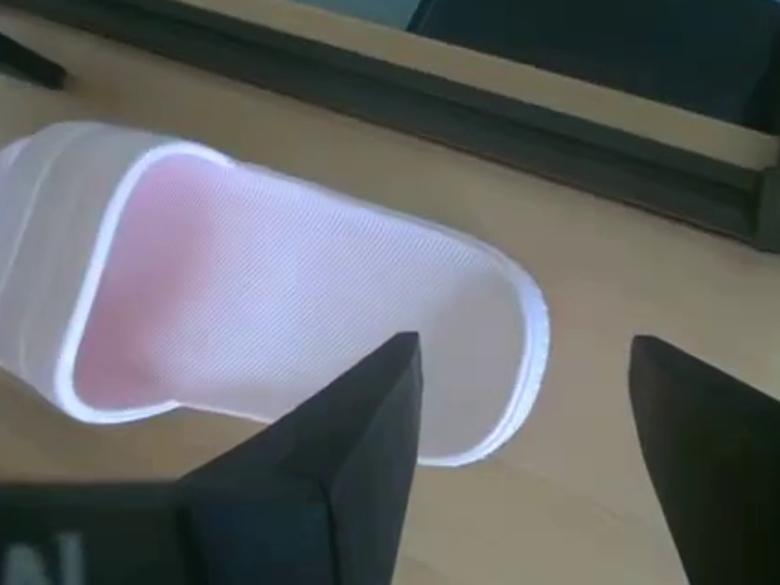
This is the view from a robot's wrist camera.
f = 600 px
How far is the pale pink slide at pixel (240, 302) from where the picture was taken?

0.207 metres

The pale pink slide at pixel (240, 302) is on the left or the right of the end effector?

left

